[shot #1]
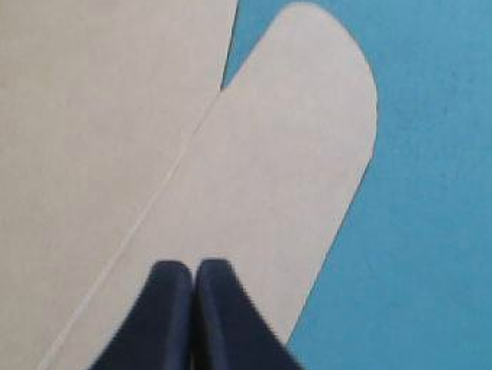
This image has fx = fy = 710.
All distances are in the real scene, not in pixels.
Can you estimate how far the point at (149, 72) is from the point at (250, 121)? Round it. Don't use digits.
Seven centimetres.

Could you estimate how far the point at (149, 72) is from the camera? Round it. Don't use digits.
Forty-five centimetres.

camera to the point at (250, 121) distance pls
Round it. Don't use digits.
Forty-four centimetres.

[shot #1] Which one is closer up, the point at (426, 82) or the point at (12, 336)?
The point at (12, 336).

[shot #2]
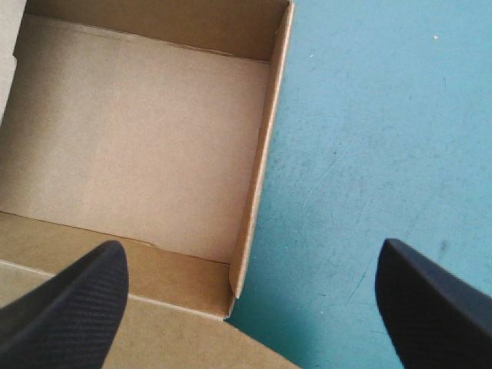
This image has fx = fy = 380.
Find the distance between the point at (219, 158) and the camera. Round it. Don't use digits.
Thirty-three centimetres.

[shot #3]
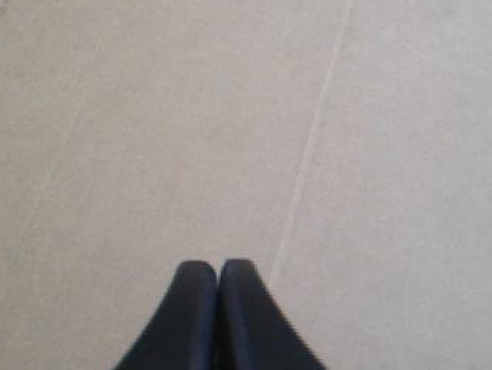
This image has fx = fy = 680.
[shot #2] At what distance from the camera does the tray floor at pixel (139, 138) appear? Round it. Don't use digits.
Thirty-four centimetres.

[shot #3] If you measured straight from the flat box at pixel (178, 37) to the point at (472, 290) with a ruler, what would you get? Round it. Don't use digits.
Nineteen centimetres.

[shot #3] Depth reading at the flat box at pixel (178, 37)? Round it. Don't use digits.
Thirty-six centimetres.

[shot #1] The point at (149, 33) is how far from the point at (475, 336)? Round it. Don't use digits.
Twenty-seven centimetres.

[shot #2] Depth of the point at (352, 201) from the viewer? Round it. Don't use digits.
Thirty-three centimetres.

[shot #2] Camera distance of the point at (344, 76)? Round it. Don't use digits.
Thirty-four centimetres.

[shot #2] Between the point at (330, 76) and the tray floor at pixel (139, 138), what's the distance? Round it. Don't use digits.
Eighteen centimetres.

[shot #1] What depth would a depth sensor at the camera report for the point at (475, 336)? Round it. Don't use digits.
Thirty-nine centimetres.

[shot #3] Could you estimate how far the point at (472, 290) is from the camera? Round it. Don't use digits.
Thirty-two centimetres.

